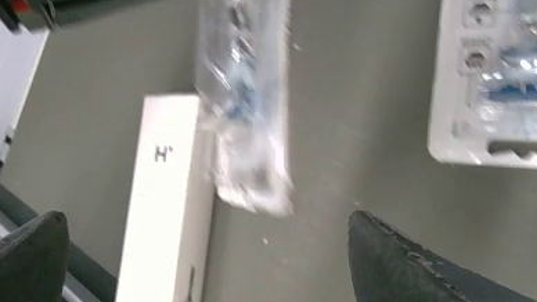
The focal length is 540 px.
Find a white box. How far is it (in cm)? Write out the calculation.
Pixel: (173, 193)
Endpoints: (131, 205), (210, 216)
Apparent size = sqrt((210 - 131)^2 + (216 - 205)^2) = 80 px
Physical size: about 6.1 cm
Depth = focal length * physical size / apparent size = 540 * 6.1 / 80 = 41.2 cm
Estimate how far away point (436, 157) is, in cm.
31.1
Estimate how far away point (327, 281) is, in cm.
34.2
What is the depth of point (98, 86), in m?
0.52
